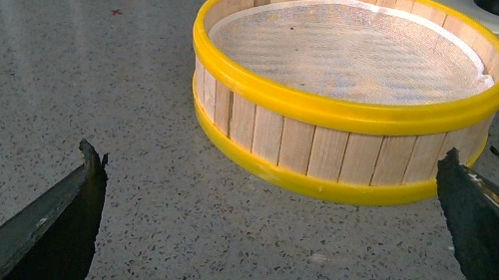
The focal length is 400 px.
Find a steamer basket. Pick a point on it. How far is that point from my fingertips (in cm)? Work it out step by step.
Where the fingertips would meet: at (267, 172), depth ≈ 10.2 cm
Steamer basket: at (324, 147), depth ≈ 21.5 cm
Forward = object depth − fingertip depth = 21.5 − 10.2 = 11.3 cm
Right of the fingertips ≈ 4.1 cm
Down from the fingertips ≈ 1.1 cm
Straight-line distance = √(forward² + right² + down²) = √(11.3² + 4.1² + 1.1²) = 12.1 cm
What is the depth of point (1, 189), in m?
0.230
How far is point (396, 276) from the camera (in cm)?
19.5
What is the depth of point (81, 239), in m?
0.085
